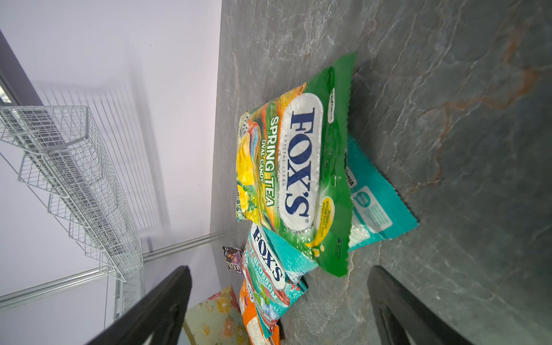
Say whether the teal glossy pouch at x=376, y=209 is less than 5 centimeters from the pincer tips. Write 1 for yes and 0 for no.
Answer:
0
